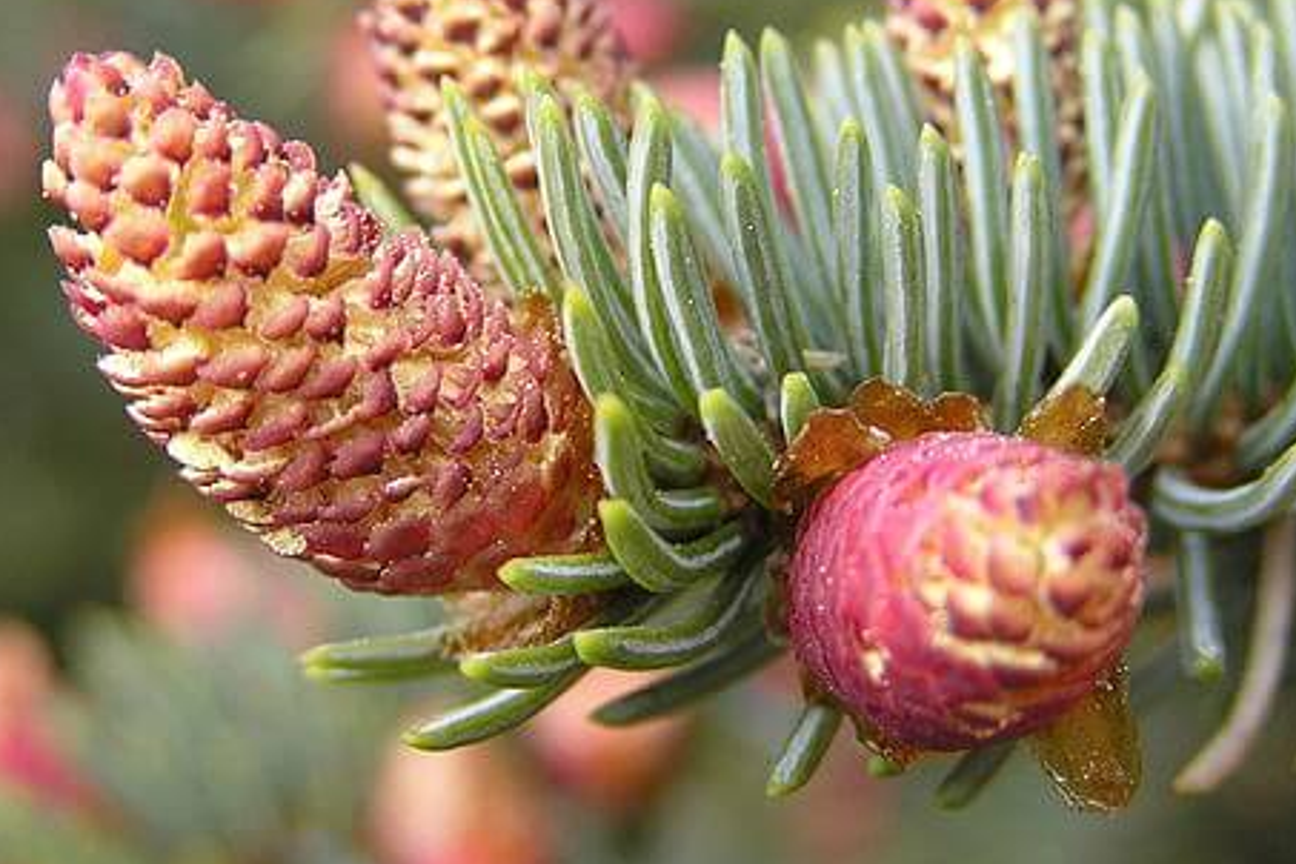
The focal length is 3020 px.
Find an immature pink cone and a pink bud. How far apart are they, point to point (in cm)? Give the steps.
Immature pink cone: pixel (307, 341), depth ≈ 11.0 cm
Pink bud: pixel (965, 587), depth ≈ 10.5 cm
Gap across the image ≈ 2.5 cm
Depth gap = 11.0 − 10.5 = 0.5 cm
Straight-line distance = √(gap across the image² + depth gap²) = √(2.5² + 0.5²) = 2.5 cm
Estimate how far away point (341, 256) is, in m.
0.111
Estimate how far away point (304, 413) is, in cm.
11.0
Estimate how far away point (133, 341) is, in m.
0.108
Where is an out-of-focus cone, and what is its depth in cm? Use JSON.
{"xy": [470, 24], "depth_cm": 12.7}
